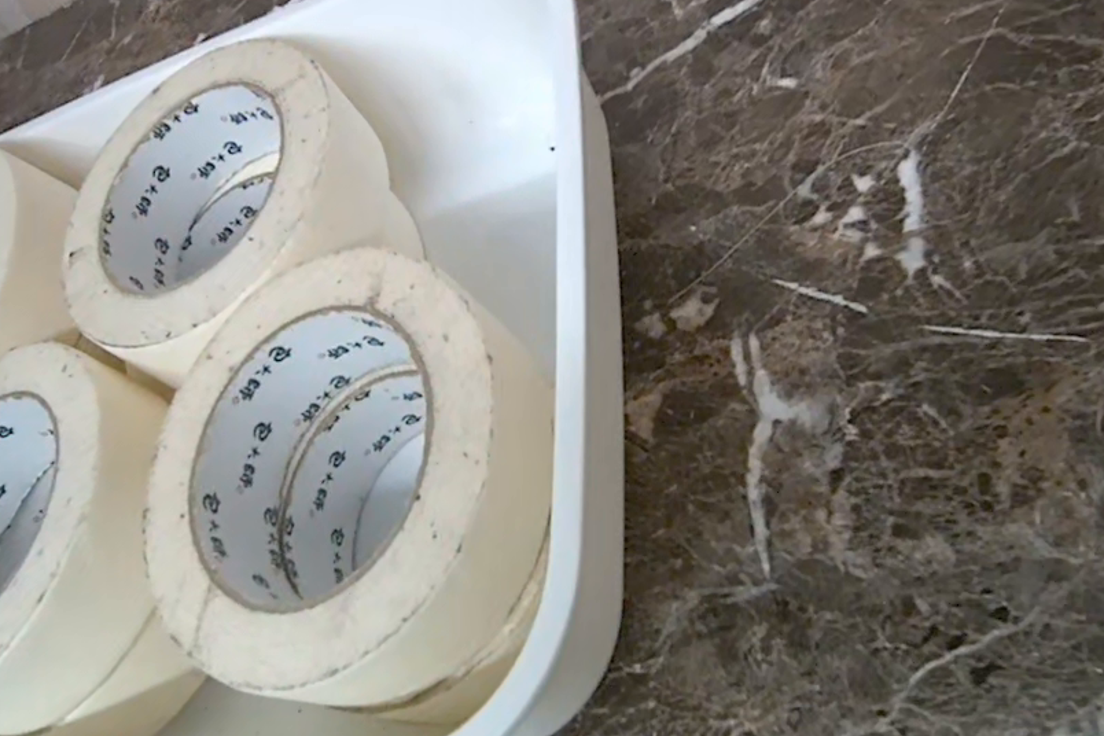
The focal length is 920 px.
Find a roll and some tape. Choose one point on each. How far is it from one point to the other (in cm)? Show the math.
Roll: pixel (158, 254), depth ≈ 33.9 cm
Tape: pixel (2, 603), depth ≈ 27.4 cm
Gap in the image plane ≈ 10.6 cm
Depth gap = 33.9 - 27.4 = 6.5 cm
Total distance = sqrt(gap in the image plane^2 + depth gap^2) = sqrt(10.6^2 + 6.5^2) = 12.4 cm
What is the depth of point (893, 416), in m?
0.260
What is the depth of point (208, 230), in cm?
35.7
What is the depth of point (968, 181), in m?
0.274
